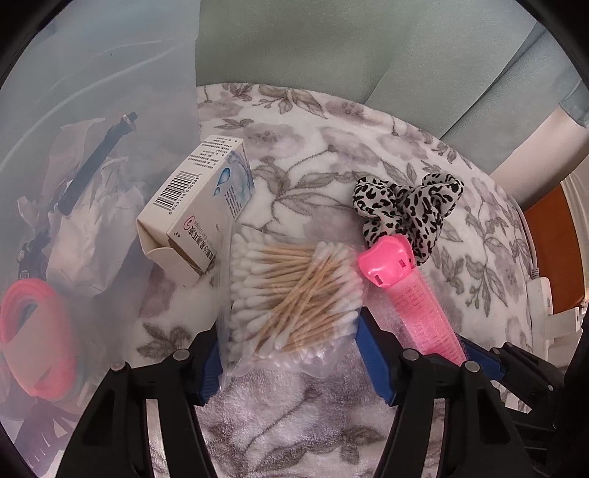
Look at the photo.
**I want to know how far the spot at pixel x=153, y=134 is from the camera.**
About 3.6 inches.

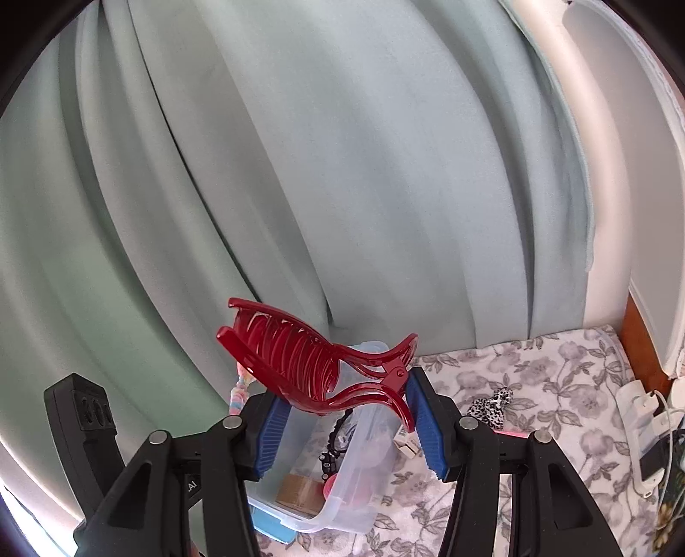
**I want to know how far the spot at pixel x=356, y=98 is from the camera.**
About 10.3 inches.

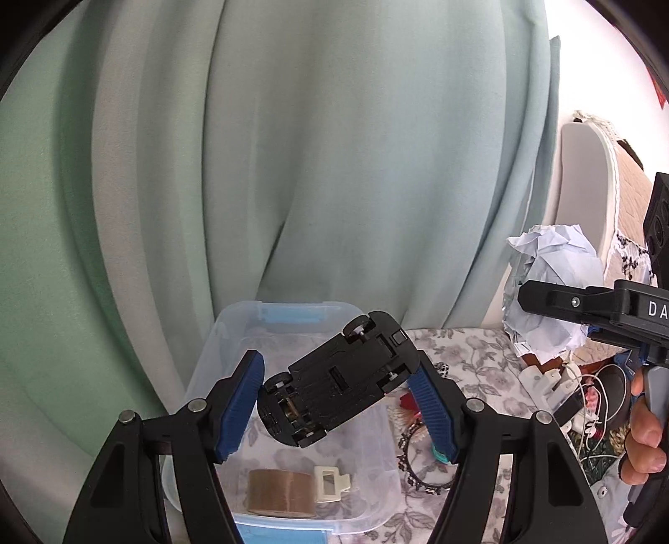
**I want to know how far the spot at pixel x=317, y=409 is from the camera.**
About 3.9 inches.

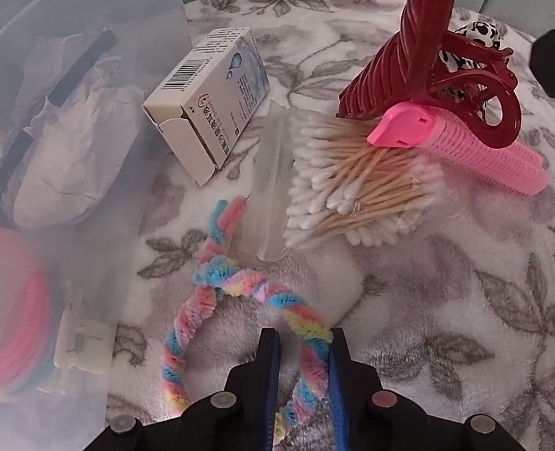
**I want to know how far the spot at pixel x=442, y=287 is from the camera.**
About 4.9 inches.

